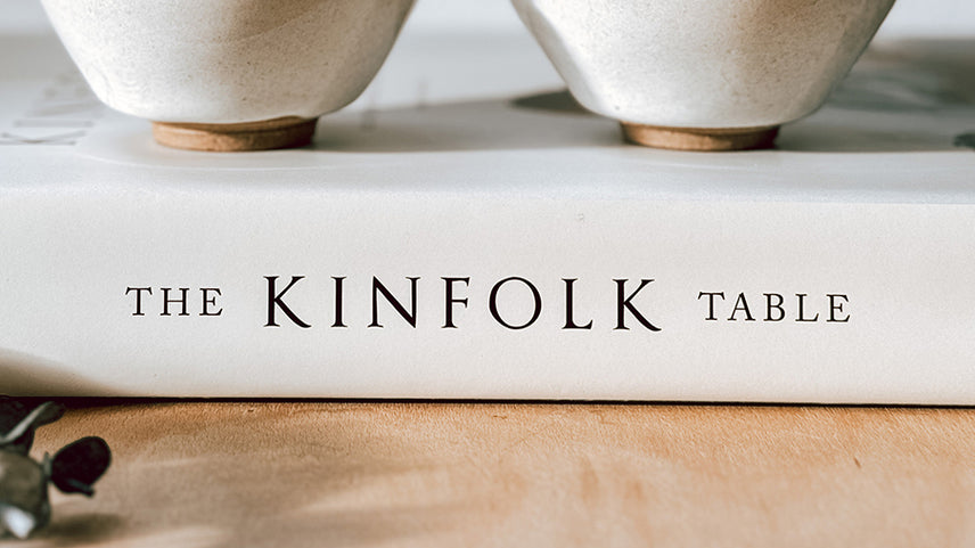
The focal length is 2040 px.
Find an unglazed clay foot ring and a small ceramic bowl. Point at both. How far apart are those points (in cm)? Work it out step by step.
Unglazed clay foot ring: at (237, 135), depth ≈ 38.5 cm
Small ceramic bowl: at (699, 31), depth ≈ 36.0 cm
Offset across the image ≈ 8.6 cm
Depth offset = 38.5 − 36.0 = 2.5 cm
Distance = √(offset across the image² + depth offset²) = √(8.6² + 2.5²) = 9.0 cm
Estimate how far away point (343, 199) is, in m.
0.345
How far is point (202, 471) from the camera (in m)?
0.330
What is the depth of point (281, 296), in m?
0.347
